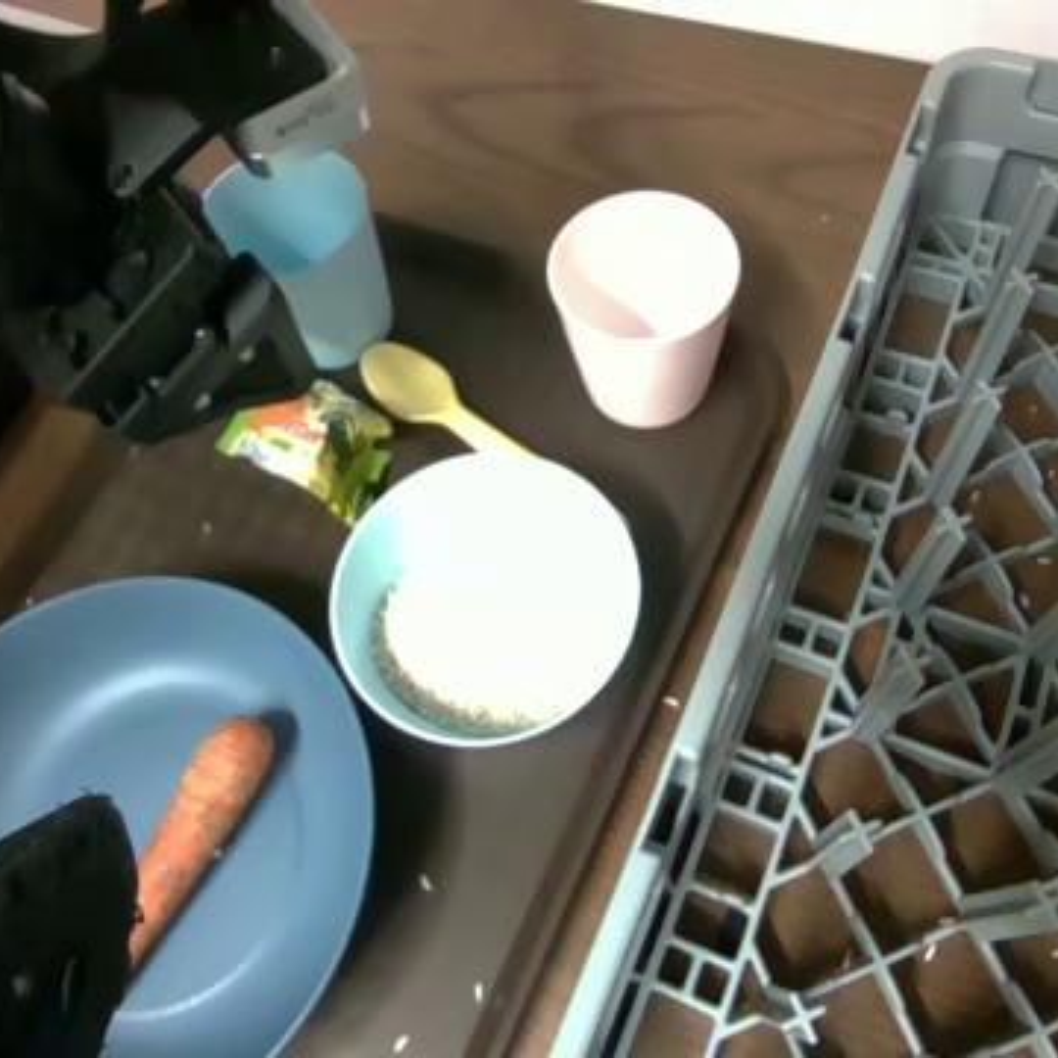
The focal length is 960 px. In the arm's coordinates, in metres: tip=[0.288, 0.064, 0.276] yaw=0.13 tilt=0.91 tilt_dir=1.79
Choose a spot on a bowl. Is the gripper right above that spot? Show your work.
Bowl: pixel (495, 530)
Where the gripper would land: (663, 974)
Error right in the picture ~ -0.066 m
Error up in the picture ~ 0.171 m
Picture right, in the arm's axes = (cos(yaw), sin(yaw)) = (cos(0.13), sin(0.13)) = (0.992, 0.130)
Picture up, in the arm's axes = (-sin(yaw), cos(yaw)) = (-0.130, 0.992)
Move = error right * picture right + error up * picture up = -0.066 * (0.992, 0.130) + 0.171 * (-0.130, 0.992) = (-0.088, 0.161) m
New position = tip + move = (0.288, 0.064) + (-0.088, 0.161) = (0.200, 0.225) m
Distance to move = sqrt((-0.088)**2 + 0.161**2) = 0.183 m
Lined up (within 0.02 m)? 0.183 >= 0.02, so no
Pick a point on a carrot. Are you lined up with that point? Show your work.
Carrot: pixel (227, 765)
Where the gripper would land: (663, 974)
Error right in the picture ~ -0.164 m
Error up in the picture ~ 0.071 m
Picture right, in the arm's axes = (cos(yaw), sin(yaw)) = (cos(0.13), sin(0.13)) = (0.992, 0.130)
Picture up, in the arm's axes = (-sin(yaw), cos(yaw)) = (-0.130, 0.992)
Move = error right * picture right + error up * picture up = -0.164 * (0.992, 0.130) + 0.071 * (-0.130, 0.992) = (-0.172, 0.049) m
New position = tip + move = (0.288, 0.064) + (-0.172, 0.049) = (0.116, 0.113) m
Distance to move = sqrt((-0.172)**2 + 0.049**2) = 0.179 m
Lined up (within 0.02 m)? 0.179 >= 0.02, so no
